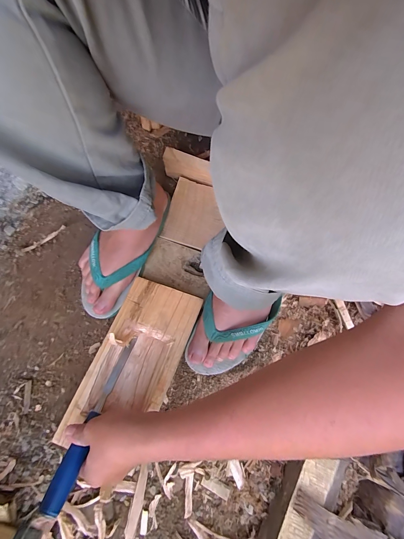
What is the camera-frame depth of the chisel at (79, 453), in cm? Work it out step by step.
Edge pixels: (134, 339), (46, 517)
Actual size across the line of sight ≈ 27.3 cm
Size in the image = sqrt((134 - 46)^2 + (517 - 339)^2) = 199 px
Focal length ≈ 280 px
Depth = focal length * actual size / size in the image = 280 * 27.3 / 199 = 38.4 cm
